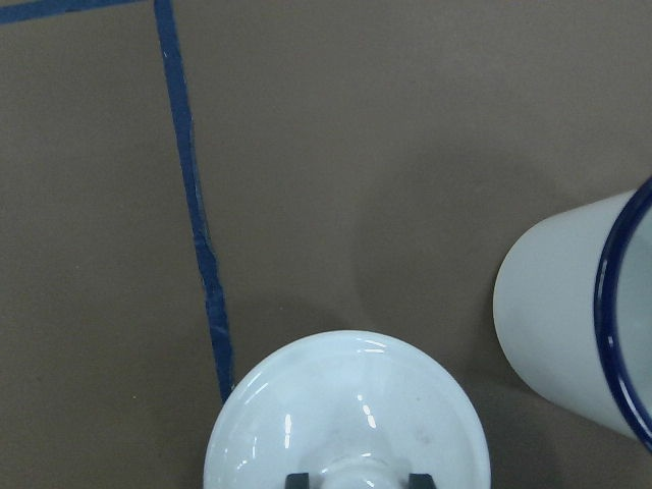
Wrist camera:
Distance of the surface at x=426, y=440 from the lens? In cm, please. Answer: Its depth is about 17.2 centimeters.
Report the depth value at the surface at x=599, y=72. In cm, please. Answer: Approximately 25.0 centimeters.
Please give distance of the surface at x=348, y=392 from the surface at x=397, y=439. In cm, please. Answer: About 2.4 centimeters.
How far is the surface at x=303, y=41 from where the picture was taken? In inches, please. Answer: It's 9.7 inches away.
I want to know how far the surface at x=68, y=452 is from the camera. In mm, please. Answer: About 221 millimeters.
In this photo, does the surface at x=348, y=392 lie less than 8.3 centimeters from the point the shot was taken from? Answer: No
